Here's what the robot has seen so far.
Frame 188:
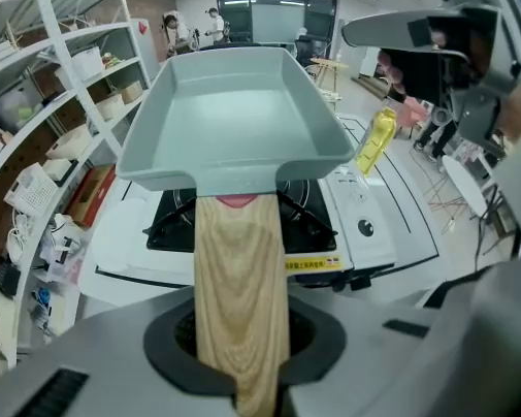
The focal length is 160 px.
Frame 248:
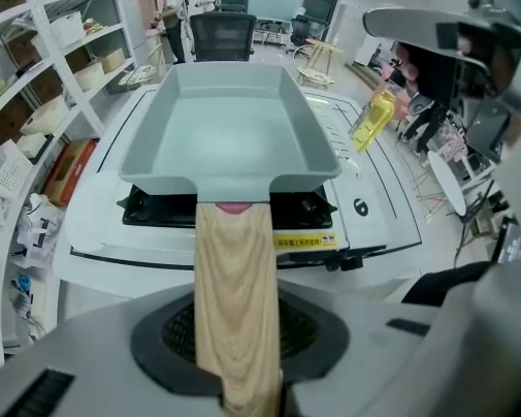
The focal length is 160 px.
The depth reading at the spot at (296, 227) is 153 mm.
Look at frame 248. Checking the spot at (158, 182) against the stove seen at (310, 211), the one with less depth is the spot at (158, 182).
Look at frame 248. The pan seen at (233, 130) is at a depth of 134 mm.
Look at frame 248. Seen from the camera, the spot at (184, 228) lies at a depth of 134 mm.
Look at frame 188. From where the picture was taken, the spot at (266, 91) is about 141 mm away.
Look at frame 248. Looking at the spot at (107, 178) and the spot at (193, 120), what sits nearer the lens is the spot at (193, 120).
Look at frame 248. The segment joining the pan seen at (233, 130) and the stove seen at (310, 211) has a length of 110 mm.
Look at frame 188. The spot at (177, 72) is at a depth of 126 mm.
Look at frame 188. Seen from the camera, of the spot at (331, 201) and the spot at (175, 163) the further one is the spot at (331, 201).
